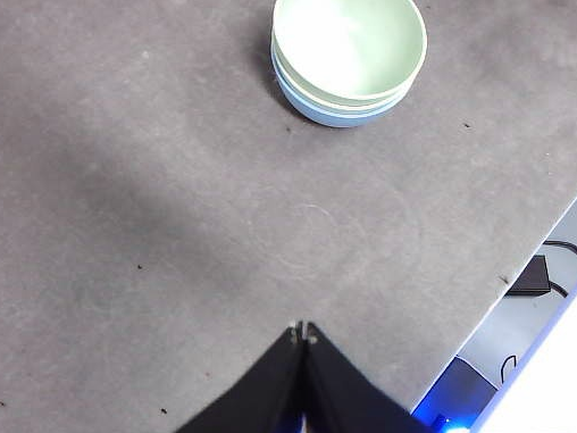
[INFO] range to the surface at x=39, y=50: 20.8in
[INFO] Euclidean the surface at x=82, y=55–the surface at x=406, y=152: 13.4in
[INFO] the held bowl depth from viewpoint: held bowl not visible
